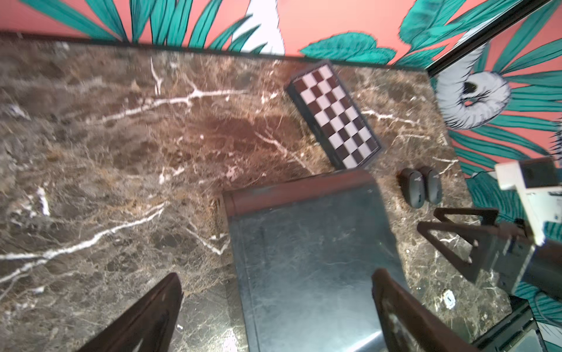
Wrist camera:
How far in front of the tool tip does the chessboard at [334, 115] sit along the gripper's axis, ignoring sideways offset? around 387 mm
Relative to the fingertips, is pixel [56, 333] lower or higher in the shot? lower
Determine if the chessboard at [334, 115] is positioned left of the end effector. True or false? false
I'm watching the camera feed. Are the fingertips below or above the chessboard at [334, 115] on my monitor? below
